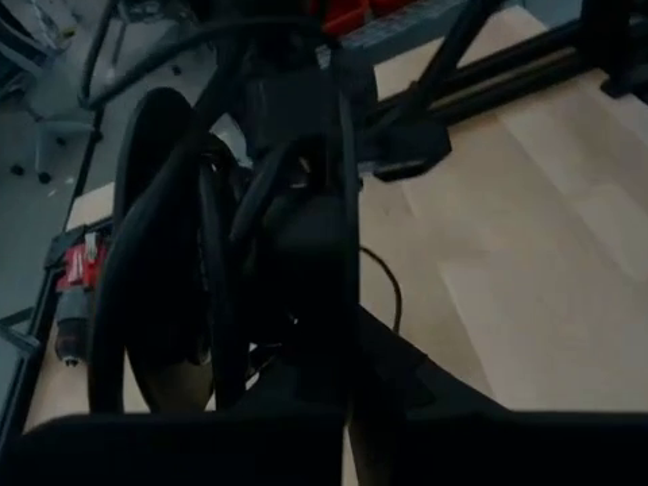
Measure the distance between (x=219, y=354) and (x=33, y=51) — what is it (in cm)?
292.4

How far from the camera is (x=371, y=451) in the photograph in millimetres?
78

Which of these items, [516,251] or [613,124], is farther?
[613,124]

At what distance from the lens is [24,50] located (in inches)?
88.99

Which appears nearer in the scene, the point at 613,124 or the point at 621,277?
the point at 621,277

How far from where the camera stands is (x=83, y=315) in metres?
0.476

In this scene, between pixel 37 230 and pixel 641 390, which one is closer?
pixel 641 390

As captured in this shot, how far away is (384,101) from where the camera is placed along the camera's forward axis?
0.560 m

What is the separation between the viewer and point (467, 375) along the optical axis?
34.6 cm

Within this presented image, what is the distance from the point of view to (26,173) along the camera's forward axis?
8.798 feet

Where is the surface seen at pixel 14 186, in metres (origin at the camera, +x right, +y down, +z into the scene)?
(-1.958, -0.354, 2.638)

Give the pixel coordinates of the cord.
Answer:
(250,211)

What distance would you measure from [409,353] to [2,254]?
273.4 centimetres

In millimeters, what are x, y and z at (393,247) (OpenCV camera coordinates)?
(69, 5, 444)

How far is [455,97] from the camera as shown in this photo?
52.8 cm

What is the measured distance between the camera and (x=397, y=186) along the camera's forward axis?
0.490 metres

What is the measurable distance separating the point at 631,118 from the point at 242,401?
513 millimetres

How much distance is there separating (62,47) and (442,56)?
166.38 inches
